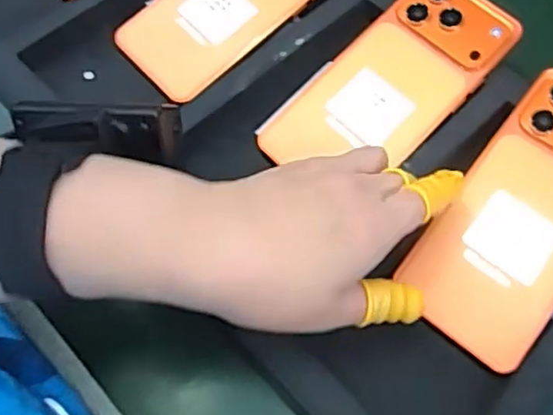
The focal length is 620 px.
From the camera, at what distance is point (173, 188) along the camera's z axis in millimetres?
264

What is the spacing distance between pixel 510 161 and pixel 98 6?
28.1 centimetres

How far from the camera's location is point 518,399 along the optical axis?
0.943 ft

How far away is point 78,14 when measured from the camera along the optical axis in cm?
41.4

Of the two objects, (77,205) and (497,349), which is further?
(497,349)

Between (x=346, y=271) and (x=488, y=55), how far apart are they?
178 millimetres

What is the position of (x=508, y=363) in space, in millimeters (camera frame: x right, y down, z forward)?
(113, 76, 294)

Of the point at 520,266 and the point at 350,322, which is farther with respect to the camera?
the point at 520,266

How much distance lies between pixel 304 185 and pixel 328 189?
0.42 inches

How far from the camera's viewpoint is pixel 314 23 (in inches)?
15.22

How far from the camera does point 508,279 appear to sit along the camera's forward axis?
0.31 metres

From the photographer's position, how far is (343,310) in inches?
10.34

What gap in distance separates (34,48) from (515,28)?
0.968 ft

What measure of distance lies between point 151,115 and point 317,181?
0.09 m

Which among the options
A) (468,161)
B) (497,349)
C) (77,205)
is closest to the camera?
(77,205)

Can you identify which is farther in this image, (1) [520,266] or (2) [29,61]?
(2) [29,61]

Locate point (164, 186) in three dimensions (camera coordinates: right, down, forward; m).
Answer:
(-0.044, -0.009, 0.263)

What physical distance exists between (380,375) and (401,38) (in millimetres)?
196

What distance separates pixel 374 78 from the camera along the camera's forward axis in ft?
1.18

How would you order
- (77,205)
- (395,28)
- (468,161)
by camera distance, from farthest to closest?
(395,28)
(468,161)
(77,205)

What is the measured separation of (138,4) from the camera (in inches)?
16.55

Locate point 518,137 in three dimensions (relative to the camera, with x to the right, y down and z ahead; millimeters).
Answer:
(137, -39, 328)

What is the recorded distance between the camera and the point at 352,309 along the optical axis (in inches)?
10.45
